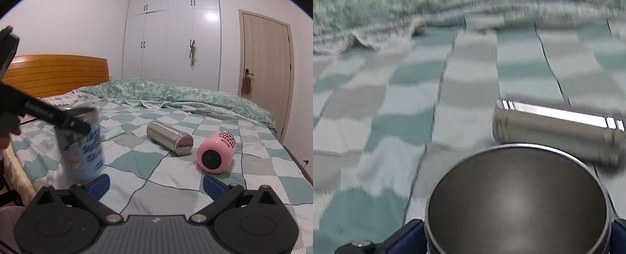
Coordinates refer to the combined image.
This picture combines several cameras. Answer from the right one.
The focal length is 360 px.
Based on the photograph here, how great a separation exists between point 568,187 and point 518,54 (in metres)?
0.62

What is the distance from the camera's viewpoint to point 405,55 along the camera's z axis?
783 millimetres

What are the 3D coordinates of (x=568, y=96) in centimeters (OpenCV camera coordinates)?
(15.4, -4.8, 54.4)

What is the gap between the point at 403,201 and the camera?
34.8 centimetres

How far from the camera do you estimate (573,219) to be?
15.2 centimetres

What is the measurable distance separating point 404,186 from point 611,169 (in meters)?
0.22

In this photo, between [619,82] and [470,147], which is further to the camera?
[619,82]

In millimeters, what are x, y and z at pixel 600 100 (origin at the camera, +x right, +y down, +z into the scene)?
(196, -41, 516)

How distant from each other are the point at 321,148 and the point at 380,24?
57.1 cm

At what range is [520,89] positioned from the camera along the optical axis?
57.9 centimetres

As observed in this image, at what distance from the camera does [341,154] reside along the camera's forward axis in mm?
450

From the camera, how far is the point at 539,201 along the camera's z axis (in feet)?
0.53

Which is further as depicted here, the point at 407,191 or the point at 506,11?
the point at 506,11

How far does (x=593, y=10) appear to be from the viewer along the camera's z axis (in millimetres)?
895

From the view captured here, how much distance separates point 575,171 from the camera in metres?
0.15

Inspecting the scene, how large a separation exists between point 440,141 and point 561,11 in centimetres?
60.4

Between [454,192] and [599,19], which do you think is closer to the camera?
[454,192]
